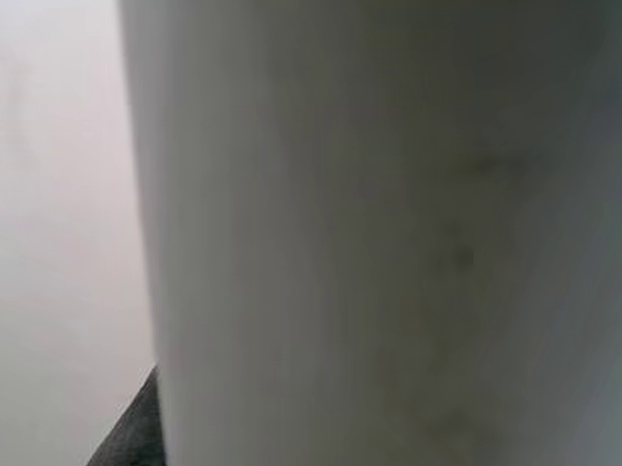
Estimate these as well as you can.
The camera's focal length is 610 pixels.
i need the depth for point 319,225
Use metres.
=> Approximately 0.047m.
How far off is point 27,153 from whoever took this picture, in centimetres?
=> Point 27,153 sits about 48.1cm away.
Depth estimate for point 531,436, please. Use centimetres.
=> Its depth is about 5.1cm.
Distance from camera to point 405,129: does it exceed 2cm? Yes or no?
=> Yes.
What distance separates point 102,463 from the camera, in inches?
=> Somewhere near 2.8in.
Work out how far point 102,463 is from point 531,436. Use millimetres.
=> The distance is about 49mm.
